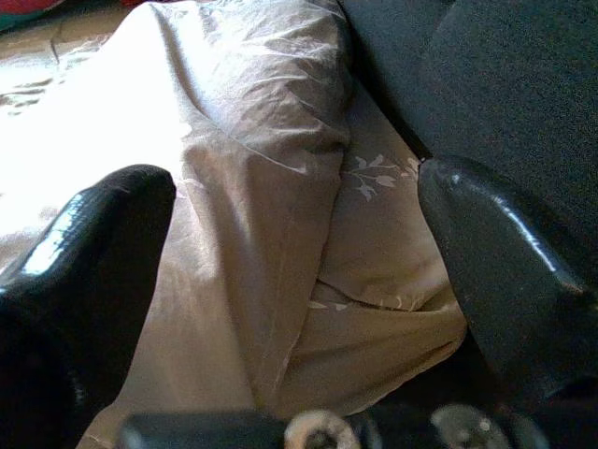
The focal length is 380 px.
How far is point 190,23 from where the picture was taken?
1.674 feet

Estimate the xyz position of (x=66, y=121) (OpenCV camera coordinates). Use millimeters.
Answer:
(-239, -104, 384)

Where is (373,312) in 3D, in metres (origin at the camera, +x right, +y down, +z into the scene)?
(0.063, 0.077, 0.320)

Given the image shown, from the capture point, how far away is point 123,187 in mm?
73

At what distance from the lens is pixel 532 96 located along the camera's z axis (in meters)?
0.255

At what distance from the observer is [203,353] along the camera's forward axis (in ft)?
0.651

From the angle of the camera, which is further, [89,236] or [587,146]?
[587,146]

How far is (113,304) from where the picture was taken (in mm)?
68

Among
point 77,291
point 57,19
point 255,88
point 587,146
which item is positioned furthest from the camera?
point 57,19

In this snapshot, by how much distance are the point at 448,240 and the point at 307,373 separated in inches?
9.62

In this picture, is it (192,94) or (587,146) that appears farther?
(192,94)

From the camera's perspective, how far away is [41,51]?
77.6cm

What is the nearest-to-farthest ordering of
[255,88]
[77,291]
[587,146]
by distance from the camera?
[77,291]
[587,146]
[255,88]

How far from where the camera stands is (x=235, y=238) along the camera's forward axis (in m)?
0.219

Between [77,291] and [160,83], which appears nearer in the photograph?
[77,291]

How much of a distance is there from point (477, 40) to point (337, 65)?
18.4 cm

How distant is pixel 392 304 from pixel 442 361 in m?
0.139

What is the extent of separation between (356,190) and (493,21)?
7.90 inches

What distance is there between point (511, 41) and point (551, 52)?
3.6 cm

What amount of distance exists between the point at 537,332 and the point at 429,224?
0.041 m

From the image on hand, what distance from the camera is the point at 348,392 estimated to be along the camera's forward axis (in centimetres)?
33.5

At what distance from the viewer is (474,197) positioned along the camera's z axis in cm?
7.5

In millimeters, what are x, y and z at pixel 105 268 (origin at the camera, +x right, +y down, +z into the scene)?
(-33, 8, 64)
